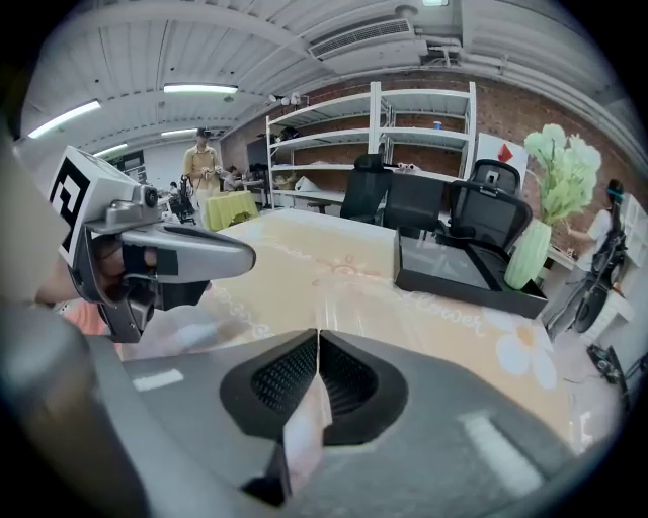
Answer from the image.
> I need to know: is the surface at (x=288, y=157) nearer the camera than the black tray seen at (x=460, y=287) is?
Nope
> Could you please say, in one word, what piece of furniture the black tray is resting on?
Table
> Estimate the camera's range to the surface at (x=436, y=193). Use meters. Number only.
1.04
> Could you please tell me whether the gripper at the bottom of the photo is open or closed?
Closed, or nearly so
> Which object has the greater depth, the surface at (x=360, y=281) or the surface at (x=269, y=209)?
surface at (x=269, y=209)
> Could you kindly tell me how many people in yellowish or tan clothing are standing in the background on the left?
Just one
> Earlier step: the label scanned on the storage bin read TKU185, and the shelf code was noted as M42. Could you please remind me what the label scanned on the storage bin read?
It read TKU185
